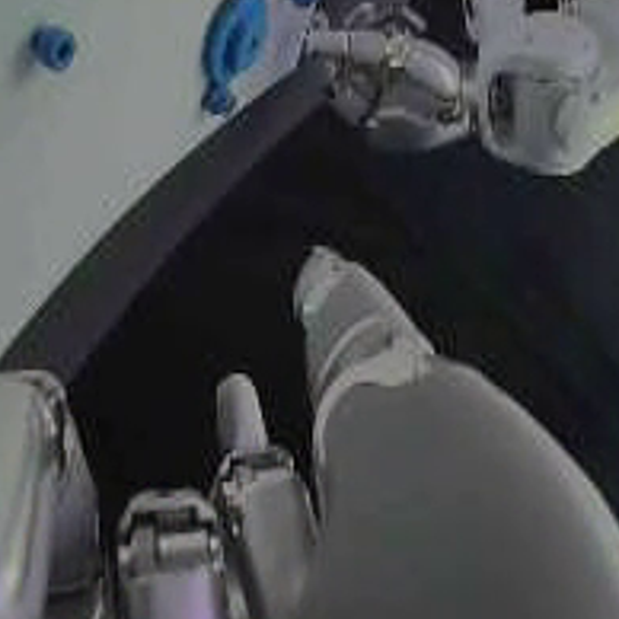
Question: the spot at pixel column 14, row 132 further than 0.1 m from cam
Answer: Yes.

Question: How far is the spot at pixel column 65, row 231 to the spot at pixel column 36, row 59?
Answer: 0.104 m.

Question: The spot at pixel column 14, row 132 to the spot at pixel column 145, row 260, how far?
Answer: 0.215 m.

